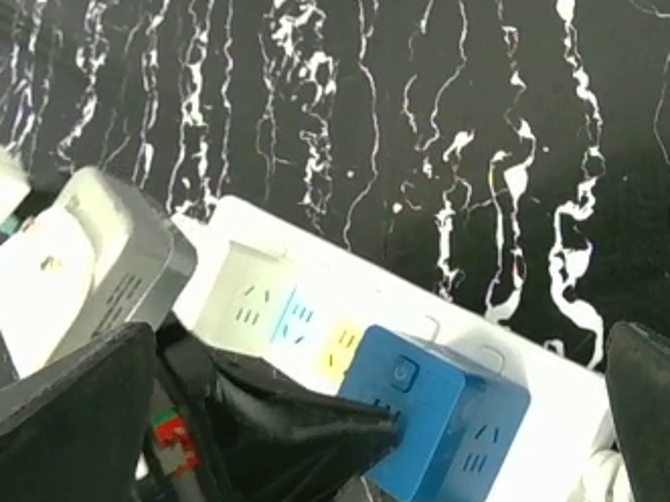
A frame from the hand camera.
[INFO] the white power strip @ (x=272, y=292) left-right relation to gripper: left
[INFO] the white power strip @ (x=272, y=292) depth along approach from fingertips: 191mm
